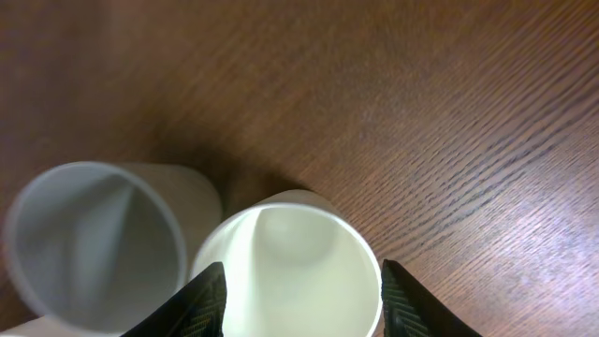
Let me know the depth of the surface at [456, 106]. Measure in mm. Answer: It's 188 millimeters away.
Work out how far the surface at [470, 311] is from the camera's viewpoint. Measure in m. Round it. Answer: The camera is 0.20 meters from the surface at [470, 311].
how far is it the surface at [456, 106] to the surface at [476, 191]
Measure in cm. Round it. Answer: Approximately 6 centimeters.
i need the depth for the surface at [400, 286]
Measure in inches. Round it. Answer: I'd estimate 3 inches.
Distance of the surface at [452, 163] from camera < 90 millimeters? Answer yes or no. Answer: No
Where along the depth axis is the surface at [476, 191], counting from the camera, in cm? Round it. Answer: Somewhere near 19 centimeters.
